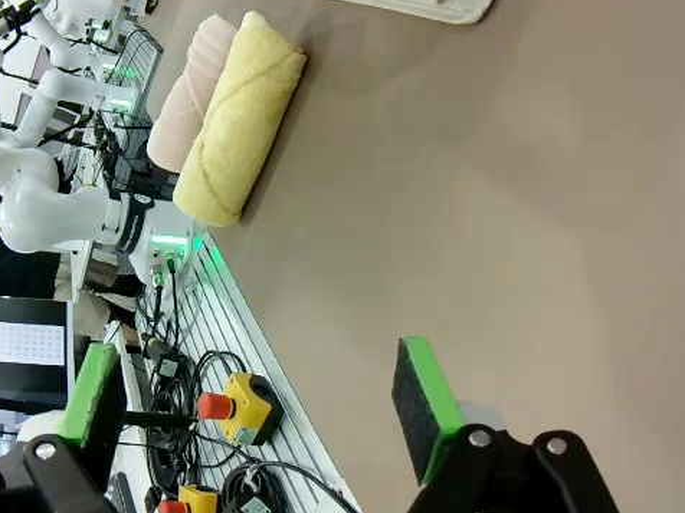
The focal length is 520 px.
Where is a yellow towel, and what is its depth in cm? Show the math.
Position in the image: (259, 78)
Endpoints: (201, 222), (277, 32)
Size in pixels = √((277 - 201)² + (222 - 32)²) = 205 px
Physical size ≈ 21.7 cm
Depth = focal length · physical size / size in pixels = 520 · 21.7 / 205 = 55.0 cm
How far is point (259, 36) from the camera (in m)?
0.498
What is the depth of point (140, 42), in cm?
240.8
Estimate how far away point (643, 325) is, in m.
0.194
